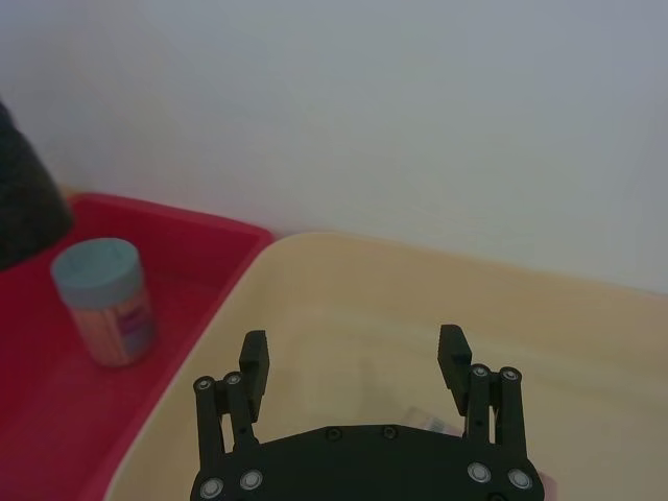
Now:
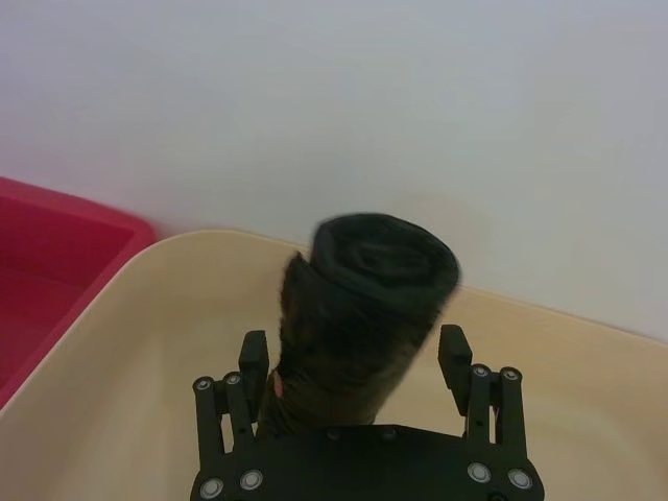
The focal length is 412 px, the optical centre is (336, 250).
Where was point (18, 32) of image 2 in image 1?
[192, 103]
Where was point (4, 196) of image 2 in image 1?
[170, 217]
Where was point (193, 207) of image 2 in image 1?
[301, 218]
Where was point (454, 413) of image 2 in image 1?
hidden
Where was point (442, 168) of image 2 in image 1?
[495, 169]
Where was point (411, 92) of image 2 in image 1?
[467, 114]
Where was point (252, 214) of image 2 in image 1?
[347, 220]
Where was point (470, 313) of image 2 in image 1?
[530, 291]
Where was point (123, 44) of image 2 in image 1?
[261, 102]
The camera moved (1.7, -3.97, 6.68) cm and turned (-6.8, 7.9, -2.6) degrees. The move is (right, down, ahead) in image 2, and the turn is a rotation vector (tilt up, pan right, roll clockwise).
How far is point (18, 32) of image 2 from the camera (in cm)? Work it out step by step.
Match in image 1: (192, 103)
Lens distortion: small
With the camera's turn undone = (192, 103) rotated by (6.8, -7.9, 2.6) degrees = (123, 25)
Parallax in x = 123 - 18 = 105 px
Pixels from centre = 123 - 336 = -213 px
Depth = (focal length * move right - pixels from centre * move ahead) / parallax = (412 * 1.7 - (-213) * 6.68) / 105 = (700.4 - (-1422.84)) / 105 = 2123.24 / 105 = 20.2 cm
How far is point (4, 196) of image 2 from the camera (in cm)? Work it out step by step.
Match in image 1: (170, 217)
Lens distortion: small
With the camera's turn undone = (170, 217) rotated by (6.8, -7.9, 2.6) degrees = (99, 153)
Parallax in x = 99 - 4 = 95 px
Pixels from centre = 99 - 336 = -237 px
Depth = (focal length * move right - pixels from centre * move ahead) / parallax = (412 * 1.7 - (-237) * 6.68) / 95 = (700.4 - (-1583.16)) / 95 = 2283.56 / 95 = 24.0 cm
